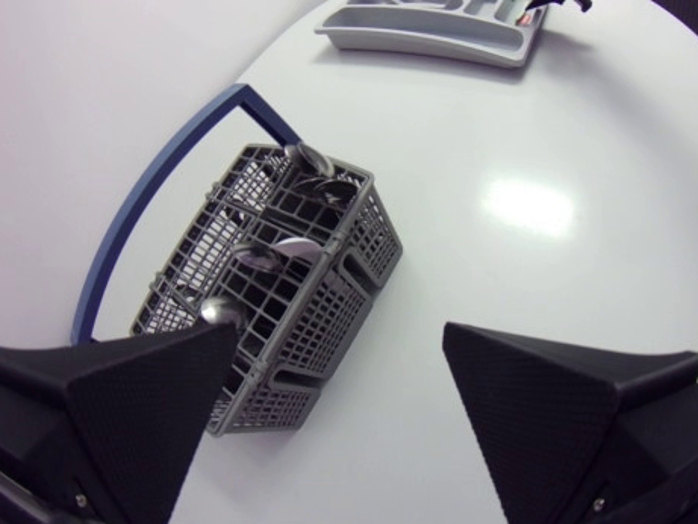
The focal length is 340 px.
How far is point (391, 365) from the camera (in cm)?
29.2
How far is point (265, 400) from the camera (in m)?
0.231
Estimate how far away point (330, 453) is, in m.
0.274
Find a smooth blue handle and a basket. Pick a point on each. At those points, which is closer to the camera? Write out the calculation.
Smooth blue handle: at (238, 97), depth ≈ 20.0 cm
Basket: at (305, 303), depth ≈ 22.6 cm
Depths: 20.0 < 22.6
Closer: smooth blue handle
